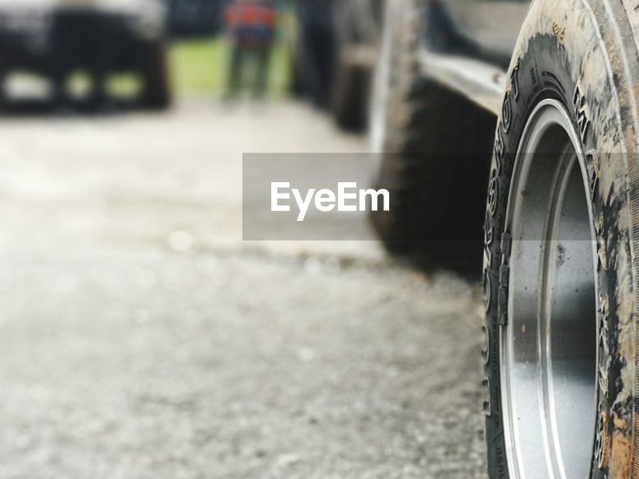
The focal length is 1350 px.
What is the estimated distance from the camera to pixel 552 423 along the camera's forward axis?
224cm

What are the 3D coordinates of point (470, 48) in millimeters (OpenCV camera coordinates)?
(444, -563, 3949)

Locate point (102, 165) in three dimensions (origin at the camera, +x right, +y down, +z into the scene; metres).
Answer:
(-1.36, -0.47, 8.59)

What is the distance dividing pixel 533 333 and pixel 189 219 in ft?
14.3

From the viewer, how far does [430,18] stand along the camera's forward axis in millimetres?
4604

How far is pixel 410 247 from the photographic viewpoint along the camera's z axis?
5320 millimetres

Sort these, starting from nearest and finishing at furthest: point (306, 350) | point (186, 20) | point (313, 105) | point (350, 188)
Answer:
point (306, 350), point (350, 188), point (313, 105), point (186, 20)

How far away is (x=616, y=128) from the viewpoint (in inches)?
65.5

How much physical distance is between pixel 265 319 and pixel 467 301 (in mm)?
693

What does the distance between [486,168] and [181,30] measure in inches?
599

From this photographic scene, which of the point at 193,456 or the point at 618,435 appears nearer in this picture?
the point at 618,435

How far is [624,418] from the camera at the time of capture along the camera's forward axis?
1.62 metres

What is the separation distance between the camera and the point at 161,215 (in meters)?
6.69

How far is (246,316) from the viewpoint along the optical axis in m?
4.73

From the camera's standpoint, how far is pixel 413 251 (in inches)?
211

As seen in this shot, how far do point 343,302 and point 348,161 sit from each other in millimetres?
3354

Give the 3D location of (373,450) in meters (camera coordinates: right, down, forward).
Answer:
(0.13, 0.51, 3.29)

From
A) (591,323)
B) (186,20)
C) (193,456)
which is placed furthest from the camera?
(186,20)

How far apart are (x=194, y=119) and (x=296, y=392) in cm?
793

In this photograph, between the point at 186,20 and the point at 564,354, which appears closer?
the point at 564,354

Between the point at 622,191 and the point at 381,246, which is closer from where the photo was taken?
the point at 622,191

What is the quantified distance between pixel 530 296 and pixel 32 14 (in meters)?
9.99

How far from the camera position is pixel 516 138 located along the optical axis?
2184 mm
